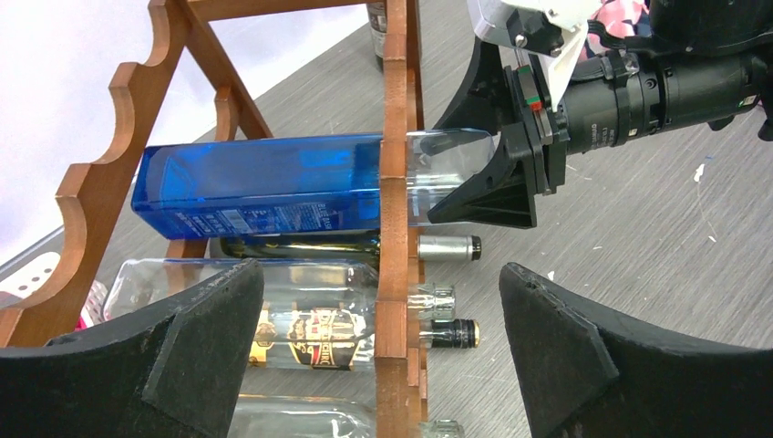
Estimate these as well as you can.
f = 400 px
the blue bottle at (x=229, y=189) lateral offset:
left by 11 cm
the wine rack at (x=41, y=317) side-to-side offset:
left by 19 cm
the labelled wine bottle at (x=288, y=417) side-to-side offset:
left by 6 cm
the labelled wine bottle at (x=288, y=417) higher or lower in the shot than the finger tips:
lower
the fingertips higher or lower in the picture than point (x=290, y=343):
higher
